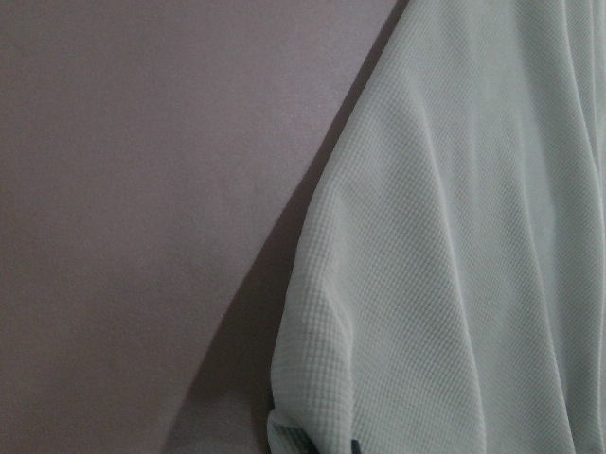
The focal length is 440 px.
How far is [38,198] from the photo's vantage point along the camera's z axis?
129 millimetres

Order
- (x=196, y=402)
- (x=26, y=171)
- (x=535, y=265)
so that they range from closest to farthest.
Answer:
1. (x=26, y=171)
2. (x=196, y=402)
3. (x=535, y=265)

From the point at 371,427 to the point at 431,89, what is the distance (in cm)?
16.4

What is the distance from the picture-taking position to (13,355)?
123 millimetres

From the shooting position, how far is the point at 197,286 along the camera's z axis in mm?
153

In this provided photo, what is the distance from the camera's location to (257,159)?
169mm

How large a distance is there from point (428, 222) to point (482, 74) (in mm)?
109

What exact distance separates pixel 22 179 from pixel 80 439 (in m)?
0.08

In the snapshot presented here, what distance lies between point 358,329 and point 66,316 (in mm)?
106

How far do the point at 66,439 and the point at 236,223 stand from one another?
3.34 inches

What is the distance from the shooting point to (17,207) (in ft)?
0.41

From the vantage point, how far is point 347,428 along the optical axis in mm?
138

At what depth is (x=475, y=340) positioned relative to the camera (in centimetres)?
23.4

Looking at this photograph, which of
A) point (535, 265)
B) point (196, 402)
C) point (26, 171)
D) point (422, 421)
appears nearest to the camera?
point (26, 171)

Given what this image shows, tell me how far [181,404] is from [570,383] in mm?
252

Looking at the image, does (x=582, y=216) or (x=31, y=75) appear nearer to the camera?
(x=31, y=75)

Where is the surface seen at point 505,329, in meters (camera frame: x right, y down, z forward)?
(0.113, 0.056, 0.247)

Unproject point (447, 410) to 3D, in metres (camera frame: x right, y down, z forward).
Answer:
(0.064, 0.081, 0.196)

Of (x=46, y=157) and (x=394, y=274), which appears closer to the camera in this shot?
(x=46, y=157)

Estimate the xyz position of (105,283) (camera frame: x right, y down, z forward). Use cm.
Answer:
(-6.2, 1.7, 13.7)

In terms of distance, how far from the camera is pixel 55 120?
0.436ft

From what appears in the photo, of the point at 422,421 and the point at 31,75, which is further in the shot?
the point at 422,421

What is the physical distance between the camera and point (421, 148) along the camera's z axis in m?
0.20
